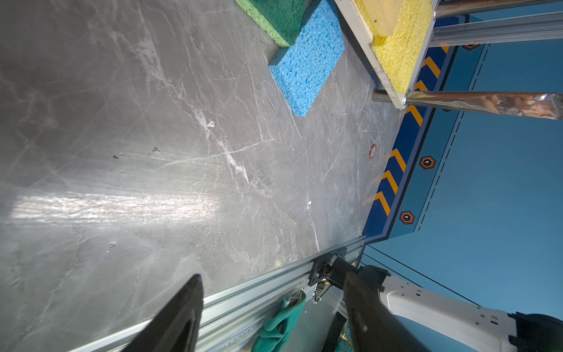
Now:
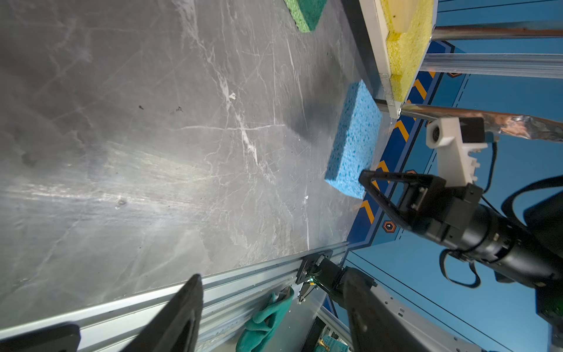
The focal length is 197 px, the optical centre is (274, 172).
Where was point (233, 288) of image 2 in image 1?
[240, 300]
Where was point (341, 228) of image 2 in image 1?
[354, 224]
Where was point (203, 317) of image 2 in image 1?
[213, 330]
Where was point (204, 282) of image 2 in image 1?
[208, 299]
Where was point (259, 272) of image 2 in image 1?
[266, 281]
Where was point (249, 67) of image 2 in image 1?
[225, 92]
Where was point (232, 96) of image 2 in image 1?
[211, 124]
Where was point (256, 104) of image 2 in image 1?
[238, 126]
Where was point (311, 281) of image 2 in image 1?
[326, 280]
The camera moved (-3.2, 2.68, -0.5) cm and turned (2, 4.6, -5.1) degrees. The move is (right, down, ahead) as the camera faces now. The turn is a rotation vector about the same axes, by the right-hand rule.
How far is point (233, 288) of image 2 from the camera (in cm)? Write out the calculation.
In image 1: (240, 300)
Lens distortion: small, but non-square pixels can throw off triangulation
Estimated depth ≈ 30.3 cm
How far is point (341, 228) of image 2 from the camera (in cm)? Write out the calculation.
In image 1: (354, 224)
Lens distortion: small
Without the rotation = (354, 224) rotated by (-2, -4.6, 5.1) degrees = (332, 236)
Disparity in x = 332 − 341 = -9 px, too small to triangulate
Estimated depth ≈ 66.0 cm
